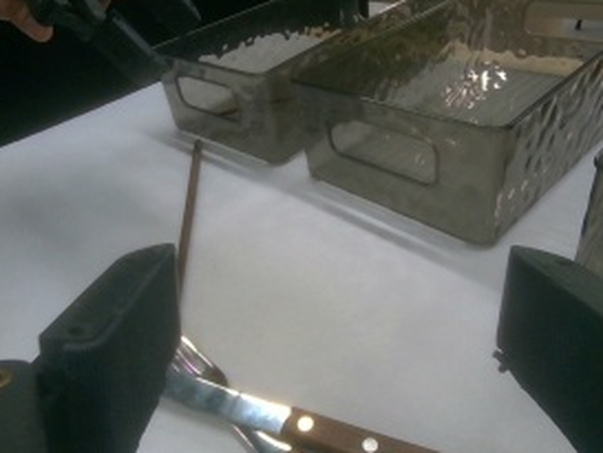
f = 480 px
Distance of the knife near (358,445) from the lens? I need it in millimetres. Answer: 188 mm
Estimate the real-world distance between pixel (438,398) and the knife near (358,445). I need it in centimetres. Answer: 4.3 cm
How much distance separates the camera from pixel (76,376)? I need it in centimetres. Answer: 6.4 cm
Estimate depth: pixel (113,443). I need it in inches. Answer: 2.7 in
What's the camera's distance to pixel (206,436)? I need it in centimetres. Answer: 20.8 cm
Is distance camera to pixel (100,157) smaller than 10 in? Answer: no
